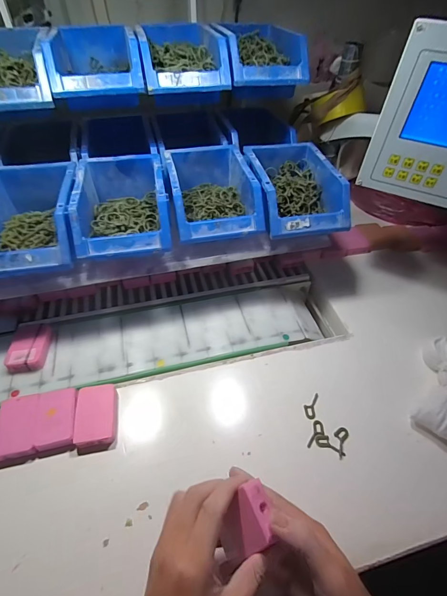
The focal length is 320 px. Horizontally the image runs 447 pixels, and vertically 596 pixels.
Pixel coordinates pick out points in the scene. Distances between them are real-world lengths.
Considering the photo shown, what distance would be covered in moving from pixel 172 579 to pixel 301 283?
473mm

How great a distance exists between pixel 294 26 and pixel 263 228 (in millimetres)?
991

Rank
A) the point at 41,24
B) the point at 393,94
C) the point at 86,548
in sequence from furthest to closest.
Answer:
the point at 41,24, the point at 393,94, the point at 86,548

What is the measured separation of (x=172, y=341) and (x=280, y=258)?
259mm

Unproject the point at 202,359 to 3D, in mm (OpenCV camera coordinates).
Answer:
(-31, 89, 459)

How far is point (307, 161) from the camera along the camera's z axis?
1.791ft

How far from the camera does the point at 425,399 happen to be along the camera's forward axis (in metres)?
0.401

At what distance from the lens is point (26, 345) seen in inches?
17.64

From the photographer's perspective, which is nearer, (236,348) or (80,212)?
(80,212)

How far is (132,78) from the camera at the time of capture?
440mm

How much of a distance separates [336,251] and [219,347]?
317 millimetres

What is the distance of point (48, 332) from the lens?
18.71 inches

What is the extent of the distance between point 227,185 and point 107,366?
1.190 feet

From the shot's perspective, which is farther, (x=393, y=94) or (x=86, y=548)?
(x=393, y=94)

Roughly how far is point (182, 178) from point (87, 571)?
51.5 cm

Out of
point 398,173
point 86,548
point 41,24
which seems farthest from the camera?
point 41,24

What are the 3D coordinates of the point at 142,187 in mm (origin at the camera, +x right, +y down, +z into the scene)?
(-135, -185, 534)

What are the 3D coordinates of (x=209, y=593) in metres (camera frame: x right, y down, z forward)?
(-0.010, 0.210, 0.227)

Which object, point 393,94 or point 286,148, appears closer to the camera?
point 393,94

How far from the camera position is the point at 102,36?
1.721ft

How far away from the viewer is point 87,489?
0.353m

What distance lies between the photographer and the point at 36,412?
1.289 feet

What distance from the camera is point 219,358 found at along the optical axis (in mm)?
465
